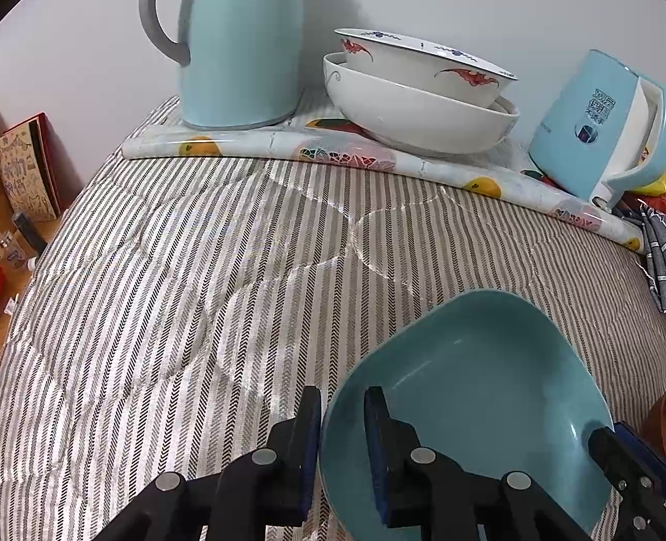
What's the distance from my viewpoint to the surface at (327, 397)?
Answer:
14.6cm.
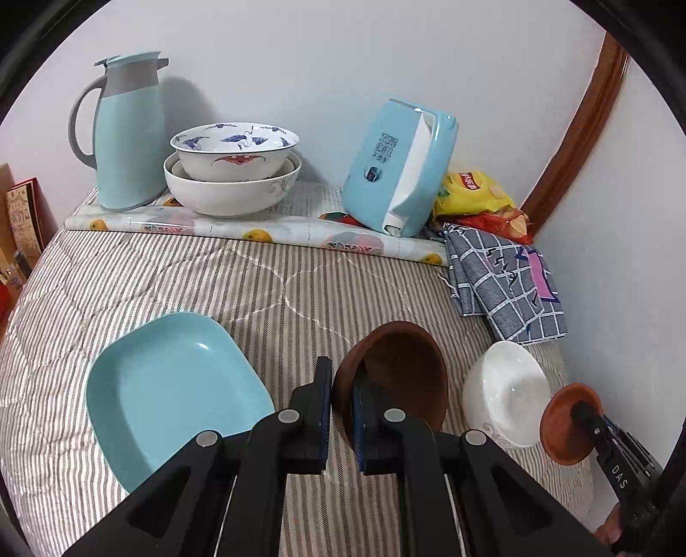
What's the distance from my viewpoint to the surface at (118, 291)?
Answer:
22.2cm.
